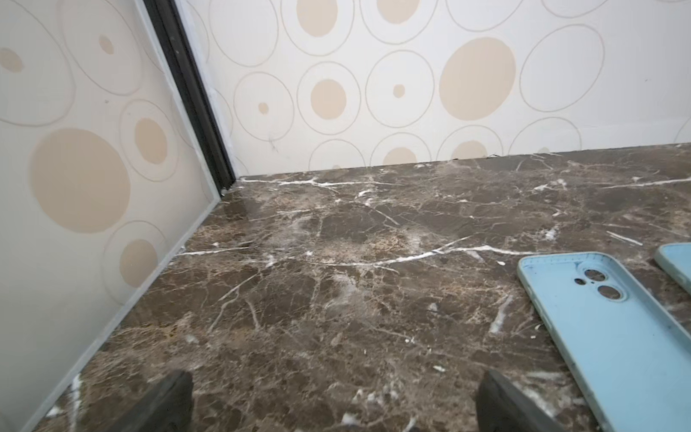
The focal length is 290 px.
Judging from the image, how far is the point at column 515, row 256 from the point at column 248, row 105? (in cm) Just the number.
43.8
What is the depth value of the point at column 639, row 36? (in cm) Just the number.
39.7
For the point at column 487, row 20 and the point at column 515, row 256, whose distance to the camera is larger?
point at column 487, row 20
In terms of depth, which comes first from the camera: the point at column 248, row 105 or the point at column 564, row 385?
point at column 564, row 385
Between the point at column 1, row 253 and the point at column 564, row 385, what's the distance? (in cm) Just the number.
43.5
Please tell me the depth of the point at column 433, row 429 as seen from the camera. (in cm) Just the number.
17.2
